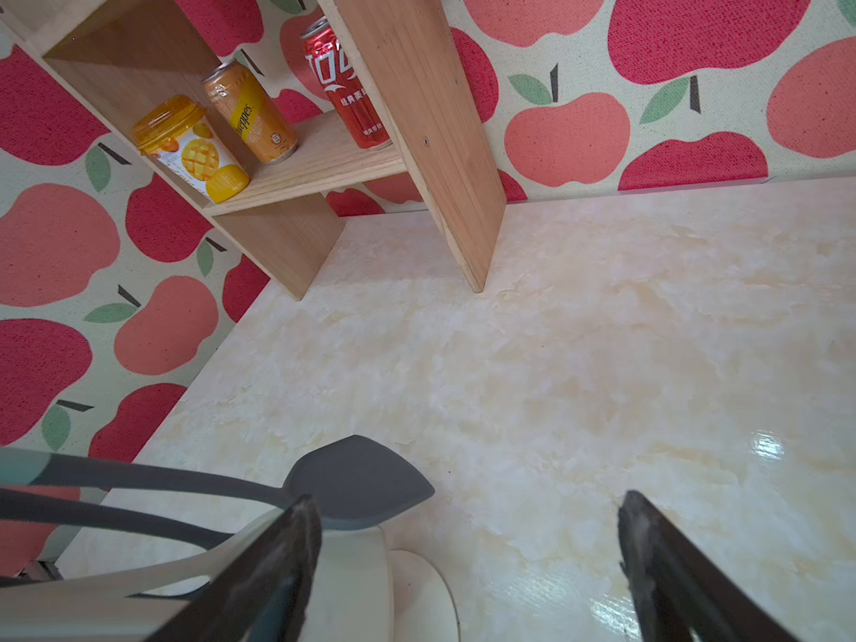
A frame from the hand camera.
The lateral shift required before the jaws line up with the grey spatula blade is 7.4 centimetres left.
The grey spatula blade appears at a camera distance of 25.8 centimetres.
